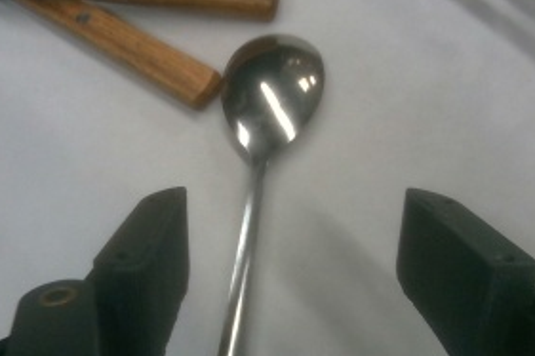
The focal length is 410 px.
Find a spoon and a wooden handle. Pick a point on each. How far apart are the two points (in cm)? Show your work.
Spoon: pixel (275, 69), depth: about 15.2 cm
Wooden handle: pixel (181, 77), depth: about 14.8 cm
Difference in the image plane: about 3.4 cm
Depth difference = 15.2 - 14.8 = 0.4 cm
Straight-line distance = sqrt(difference in the image plane^2 + depth difference^2) = sqrt(3.4^2 + 0.4^2) = 3.4 cm
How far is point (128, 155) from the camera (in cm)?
15.5
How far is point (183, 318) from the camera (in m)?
0.139
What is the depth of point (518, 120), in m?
0.141
